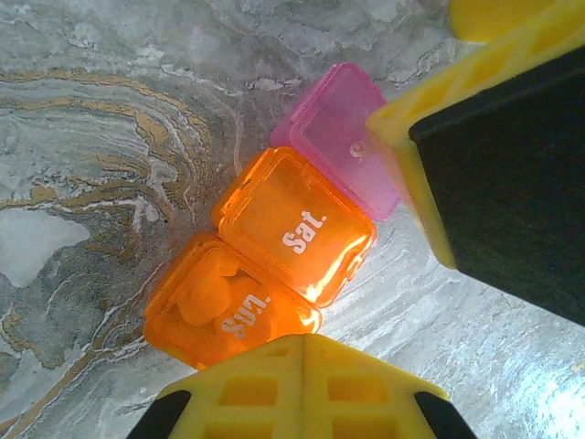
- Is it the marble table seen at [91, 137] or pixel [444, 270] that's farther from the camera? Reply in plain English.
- When the marble table seen at [91, 137] and pixel [444, 270] are compared by camera distance, the farther is pixel [444, 270].
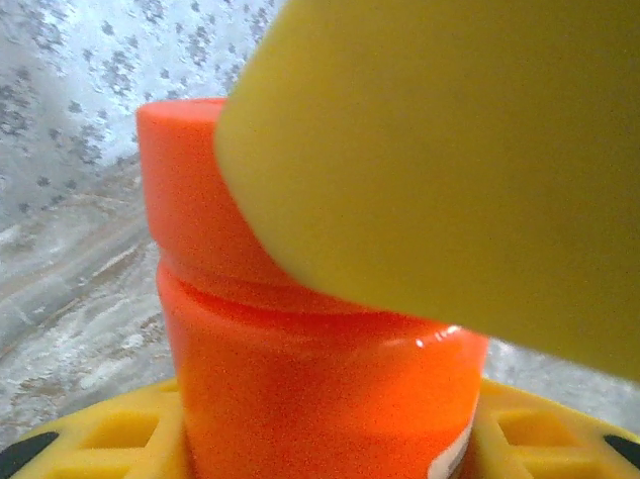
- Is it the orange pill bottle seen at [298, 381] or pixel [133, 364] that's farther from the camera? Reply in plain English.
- When the orange pill bottle seen at [298, 381] and pixel [133, 364] are compared by camera distance, the farther is pixel [133, 364].
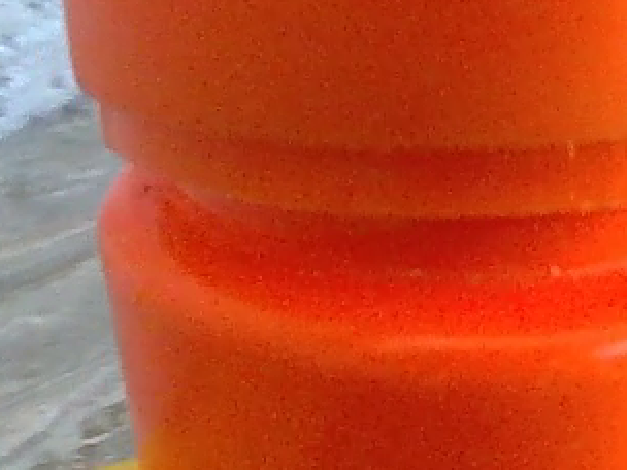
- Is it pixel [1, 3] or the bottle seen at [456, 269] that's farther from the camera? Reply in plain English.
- When pixel [1, 3] and the bottle seen at [456, 269] are compared by camera distance, the farther is pixel [1, 3].
